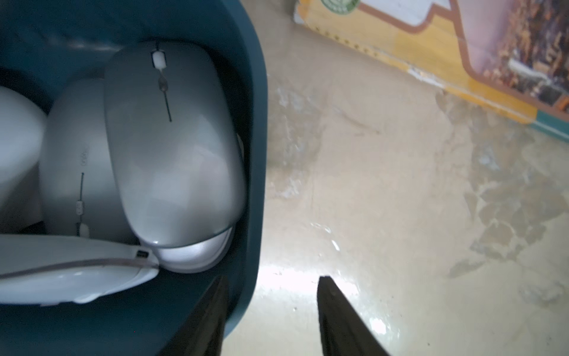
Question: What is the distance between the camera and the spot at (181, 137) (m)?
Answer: 0.088 meters

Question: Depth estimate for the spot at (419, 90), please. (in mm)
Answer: 144 millimeters

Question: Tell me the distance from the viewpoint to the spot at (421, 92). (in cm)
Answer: 14.4 centimeters

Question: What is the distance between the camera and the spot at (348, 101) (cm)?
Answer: 14.1 centimeters

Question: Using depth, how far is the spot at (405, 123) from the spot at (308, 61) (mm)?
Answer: 84 millimeters

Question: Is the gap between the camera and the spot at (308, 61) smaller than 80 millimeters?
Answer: no

